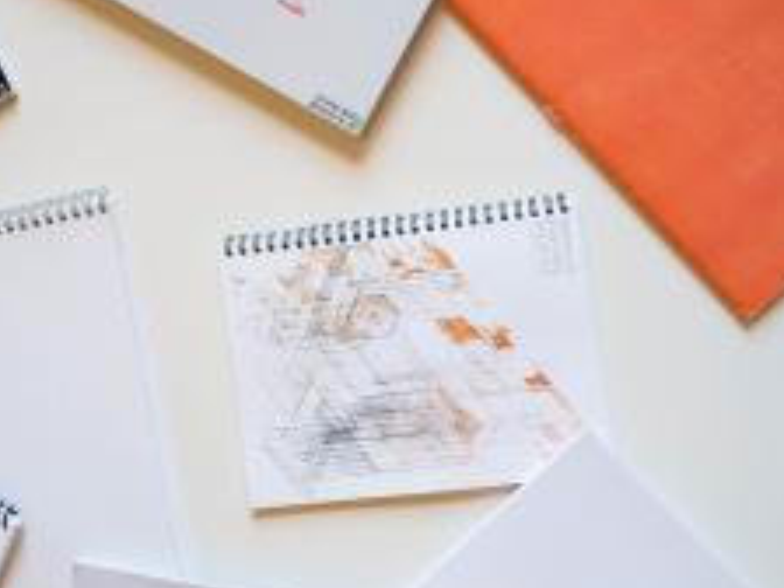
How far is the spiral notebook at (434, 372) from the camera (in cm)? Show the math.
Edge pixels: (235, 376), (593, 333)
Physical span ≈ 21.9 cm
Span in pixels = √((593 - 235)² + (376 - 333)²) = 361 px
Focal length ≈ 1690 px
Depth = focal length · physical span / span in pixels = 1690 · 21.9 / 361 = 102.5 cm
